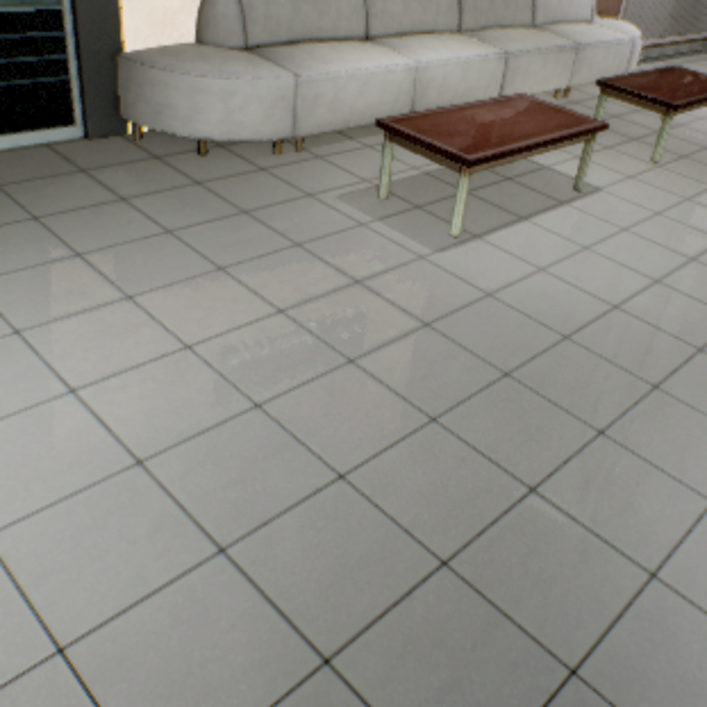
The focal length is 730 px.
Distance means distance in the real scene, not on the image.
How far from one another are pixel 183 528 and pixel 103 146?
345 centimetres

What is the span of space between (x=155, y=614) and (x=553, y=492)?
141 cm

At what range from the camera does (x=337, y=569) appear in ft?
7.80

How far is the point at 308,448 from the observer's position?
281cm

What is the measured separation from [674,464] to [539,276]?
152 centimetres

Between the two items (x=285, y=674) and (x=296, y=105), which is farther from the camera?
(x=296, y=105)

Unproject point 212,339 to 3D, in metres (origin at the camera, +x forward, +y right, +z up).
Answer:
(3.33, -0.61, 0.08)

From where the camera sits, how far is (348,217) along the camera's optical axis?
14.7 ft

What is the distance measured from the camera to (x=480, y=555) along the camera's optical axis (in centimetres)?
245

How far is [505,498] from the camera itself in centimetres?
266

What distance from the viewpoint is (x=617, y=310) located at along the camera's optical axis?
383 centimetres

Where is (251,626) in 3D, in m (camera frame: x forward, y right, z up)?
(2.21, -0.28, -0.77)

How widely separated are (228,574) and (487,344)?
1.68 meters

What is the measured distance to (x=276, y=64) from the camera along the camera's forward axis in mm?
5018

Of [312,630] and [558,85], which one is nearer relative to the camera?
[312,630]

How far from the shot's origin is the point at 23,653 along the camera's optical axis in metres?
2.11

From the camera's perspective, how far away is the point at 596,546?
2508 millimetres

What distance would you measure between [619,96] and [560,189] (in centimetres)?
148

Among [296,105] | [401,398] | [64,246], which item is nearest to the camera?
[401,398]

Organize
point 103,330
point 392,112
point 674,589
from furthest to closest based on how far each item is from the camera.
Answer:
point 392,112 > point 103,330 > point 674,589

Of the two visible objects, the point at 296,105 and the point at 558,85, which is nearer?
the point at 296,105

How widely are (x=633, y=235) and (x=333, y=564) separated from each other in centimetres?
332

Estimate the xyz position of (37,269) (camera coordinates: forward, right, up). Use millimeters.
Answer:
(3695, -1511, 429)
